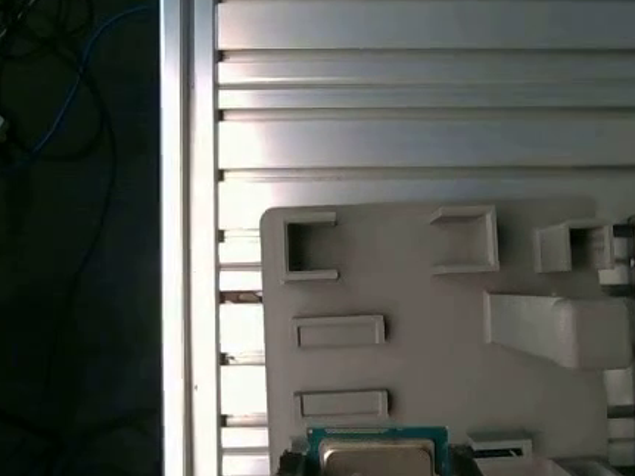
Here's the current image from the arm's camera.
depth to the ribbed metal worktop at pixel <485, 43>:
39 cm
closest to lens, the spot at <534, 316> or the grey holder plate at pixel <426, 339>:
The spot at <534, 316>
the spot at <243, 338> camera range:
38 cm
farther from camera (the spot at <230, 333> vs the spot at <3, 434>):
The spot at <3, 434>
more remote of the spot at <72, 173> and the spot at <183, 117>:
The spot at <72, 173>
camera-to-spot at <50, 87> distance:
125 cm
